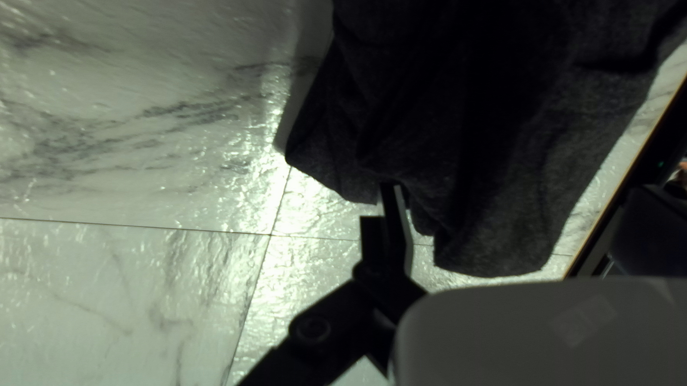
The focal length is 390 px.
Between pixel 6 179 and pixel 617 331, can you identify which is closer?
pixel 617 331

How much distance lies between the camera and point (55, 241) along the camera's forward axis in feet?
0.528

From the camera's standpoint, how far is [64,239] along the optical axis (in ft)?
0.532

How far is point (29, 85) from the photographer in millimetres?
134

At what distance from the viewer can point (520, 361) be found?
0.206 feet

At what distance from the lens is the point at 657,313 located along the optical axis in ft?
0.231

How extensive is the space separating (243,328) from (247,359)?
0.026 meters

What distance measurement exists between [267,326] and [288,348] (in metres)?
0.156

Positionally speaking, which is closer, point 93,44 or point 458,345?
point 458,345

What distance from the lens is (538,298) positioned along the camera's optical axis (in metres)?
0.074

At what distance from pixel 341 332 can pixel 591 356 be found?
0.166 feet

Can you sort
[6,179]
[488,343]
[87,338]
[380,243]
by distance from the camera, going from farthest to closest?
[87,338] → [6,179] → [380,243] → [488,343]

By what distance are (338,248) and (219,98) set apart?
0.112 metres

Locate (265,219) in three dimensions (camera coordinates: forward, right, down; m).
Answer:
(0.202, -0.042, 0.009)

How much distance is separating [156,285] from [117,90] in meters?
0.095

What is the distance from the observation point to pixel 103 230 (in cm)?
16.8

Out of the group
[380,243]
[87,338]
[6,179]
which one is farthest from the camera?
[87,338]

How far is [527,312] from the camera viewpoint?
71 millimetres

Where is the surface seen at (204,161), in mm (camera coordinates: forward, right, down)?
(174, -63, -19)

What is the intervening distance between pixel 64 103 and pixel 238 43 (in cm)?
6.8

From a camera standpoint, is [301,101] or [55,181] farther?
[301,101]

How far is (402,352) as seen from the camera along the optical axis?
0.226 ft

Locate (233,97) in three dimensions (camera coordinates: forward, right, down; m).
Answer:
(0.167, -0.048, -0.046)
